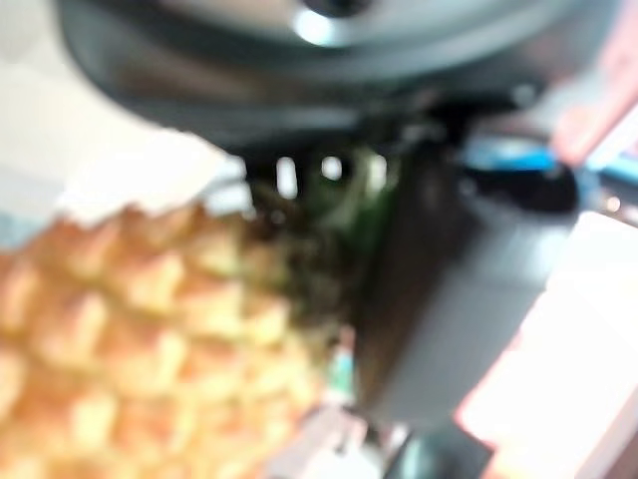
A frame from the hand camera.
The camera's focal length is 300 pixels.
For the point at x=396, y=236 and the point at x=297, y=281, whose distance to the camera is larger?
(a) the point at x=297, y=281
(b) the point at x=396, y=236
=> a
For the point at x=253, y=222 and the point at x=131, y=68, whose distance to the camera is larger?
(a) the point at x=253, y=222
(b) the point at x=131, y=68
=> a
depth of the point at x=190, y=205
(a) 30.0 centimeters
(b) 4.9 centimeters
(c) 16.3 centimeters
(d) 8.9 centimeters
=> d
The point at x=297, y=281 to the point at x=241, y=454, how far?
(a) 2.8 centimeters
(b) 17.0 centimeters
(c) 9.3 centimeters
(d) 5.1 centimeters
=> d
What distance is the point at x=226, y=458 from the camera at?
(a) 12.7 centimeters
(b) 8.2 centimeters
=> b
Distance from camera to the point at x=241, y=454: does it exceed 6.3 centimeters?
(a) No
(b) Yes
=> b
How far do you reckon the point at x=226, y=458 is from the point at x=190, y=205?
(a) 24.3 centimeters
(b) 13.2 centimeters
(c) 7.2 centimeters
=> c
